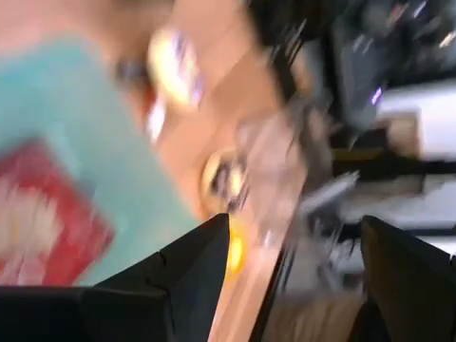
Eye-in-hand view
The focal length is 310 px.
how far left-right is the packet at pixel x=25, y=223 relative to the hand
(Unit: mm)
181 mm left

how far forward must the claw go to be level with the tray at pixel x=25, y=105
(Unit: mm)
132 mm

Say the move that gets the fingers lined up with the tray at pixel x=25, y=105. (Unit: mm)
189 mm left, 26 mm up

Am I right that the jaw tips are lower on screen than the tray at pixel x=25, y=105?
yes

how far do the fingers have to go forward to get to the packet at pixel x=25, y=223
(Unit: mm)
94 mm

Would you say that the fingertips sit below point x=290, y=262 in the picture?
no

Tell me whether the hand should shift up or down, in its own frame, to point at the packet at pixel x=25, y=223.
down

